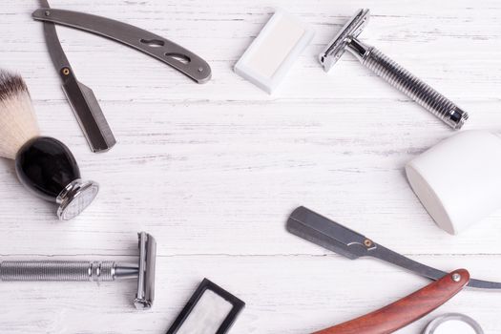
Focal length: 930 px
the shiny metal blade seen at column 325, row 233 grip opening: 0.6 inches
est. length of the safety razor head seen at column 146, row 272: 1.6 inches
